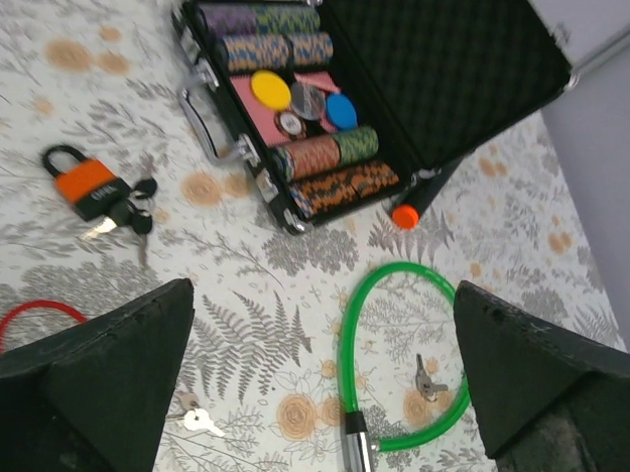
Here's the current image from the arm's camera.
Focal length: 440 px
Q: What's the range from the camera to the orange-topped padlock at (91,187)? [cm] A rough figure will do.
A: 36 centimetres.
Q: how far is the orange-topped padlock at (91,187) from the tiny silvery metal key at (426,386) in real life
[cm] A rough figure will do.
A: 39 centimetres.
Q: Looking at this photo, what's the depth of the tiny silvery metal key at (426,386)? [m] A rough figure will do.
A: 0.48 metres.
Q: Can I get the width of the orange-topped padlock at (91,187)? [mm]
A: 42 millimetres.
